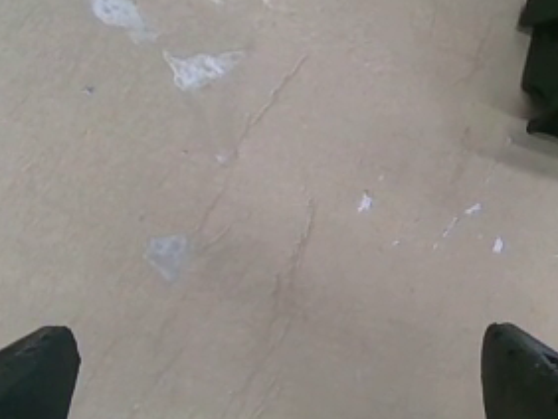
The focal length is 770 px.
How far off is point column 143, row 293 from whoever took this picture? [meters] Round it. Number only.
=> 0.29
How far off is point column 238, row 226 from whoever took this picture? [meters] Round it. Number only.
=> 0.30
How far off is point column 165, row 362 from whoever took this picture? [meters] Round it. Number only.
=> 0.29
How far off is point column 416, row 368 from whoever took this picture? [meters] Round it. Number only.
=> 0.33
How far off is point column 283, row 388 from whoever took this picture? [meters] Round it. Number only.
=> 0.31
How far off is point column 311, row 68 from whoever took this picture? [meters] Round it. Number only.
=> 0.31
